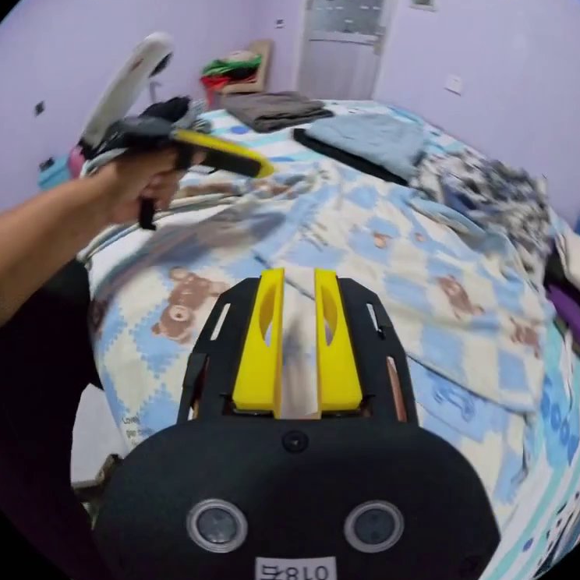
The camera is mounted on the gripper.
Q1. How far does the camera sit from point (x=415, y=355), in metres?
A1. 0.211 metres.

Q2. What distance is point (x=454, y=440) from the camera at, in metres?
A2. 0.157 metres.

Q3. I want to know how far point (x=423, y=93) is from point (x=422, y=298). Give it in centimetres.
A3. 141.3 centimetres.

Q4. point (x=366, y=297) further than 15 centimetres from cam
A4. No.

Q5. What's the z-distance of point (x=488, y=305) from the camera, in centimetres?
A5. 25.1 centimetres.

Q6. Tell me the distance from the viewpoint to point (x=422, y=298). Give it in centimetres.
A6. 25.6 centimetres.

